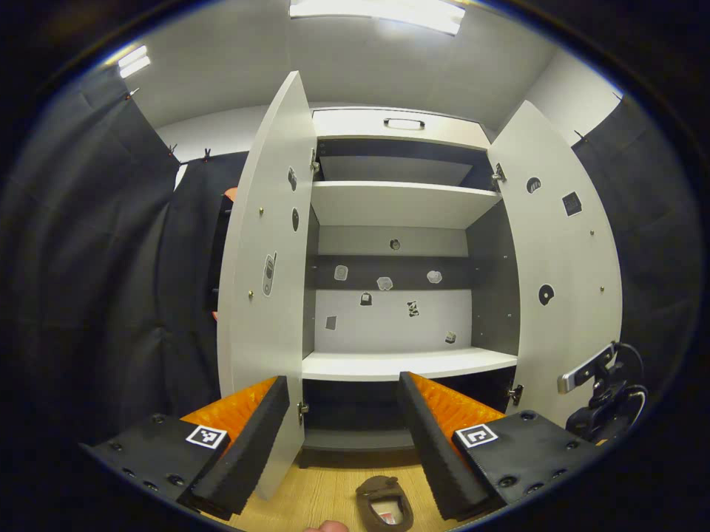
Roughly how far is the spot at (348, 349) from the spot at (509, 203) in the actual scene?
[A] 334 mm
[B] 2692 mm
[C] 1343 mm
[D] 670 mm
D
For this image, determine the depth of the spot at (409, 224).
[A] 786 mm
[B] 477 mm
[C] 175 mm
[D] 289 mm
A
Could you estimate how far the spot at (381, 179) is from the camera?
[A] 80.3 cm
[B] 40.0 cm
A
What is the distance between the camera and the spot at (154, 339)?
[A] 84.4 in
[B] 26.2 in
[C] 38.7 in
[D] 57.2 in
B
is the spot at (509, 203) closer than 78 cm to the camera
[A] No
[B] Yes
B
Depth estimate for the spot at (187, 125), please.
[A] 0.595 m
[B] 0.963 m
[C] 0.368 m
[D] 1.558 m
D
